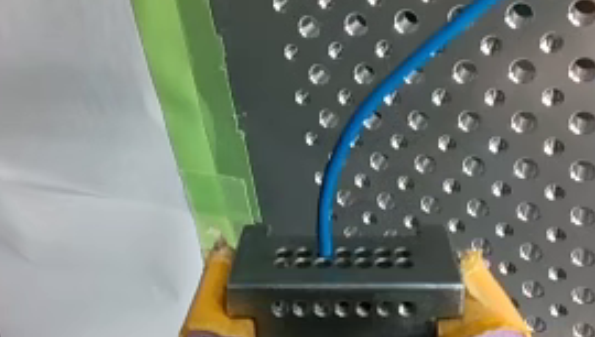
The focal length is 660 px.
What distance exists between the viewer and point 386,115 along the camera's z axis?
0.873 feet

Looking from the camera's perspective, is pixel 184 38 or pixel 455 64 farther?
pixel 184 38

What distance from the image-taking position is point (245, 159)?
31.4cm

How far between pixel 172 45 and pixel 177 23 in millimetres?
11

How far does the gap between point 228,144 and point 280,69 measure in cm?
5.3

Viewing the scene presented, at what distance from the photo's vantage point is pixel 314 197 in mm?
307

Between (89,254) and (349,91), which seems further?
(89,254)

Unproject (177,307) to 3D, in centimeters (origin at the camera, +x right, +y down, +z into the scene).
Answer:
(-7.3, 8.5, 40.7)

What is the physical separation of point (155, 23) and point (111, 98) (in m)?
0.060

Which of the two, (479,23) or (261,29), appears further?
(261,29)

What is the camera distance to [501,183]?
0.263 metres

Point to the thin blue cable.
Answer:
(391, 80)

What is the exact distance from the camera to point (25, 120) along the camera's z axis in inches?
15.20

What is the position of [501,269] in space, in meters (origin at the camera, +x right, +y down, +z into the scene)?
(0.089, 0.044, 0.284)

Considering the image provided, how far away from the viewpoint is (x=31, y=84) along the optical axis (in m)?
0.365

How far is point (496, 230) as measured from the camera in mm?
274

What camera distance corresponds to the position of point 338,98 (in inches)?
10.71
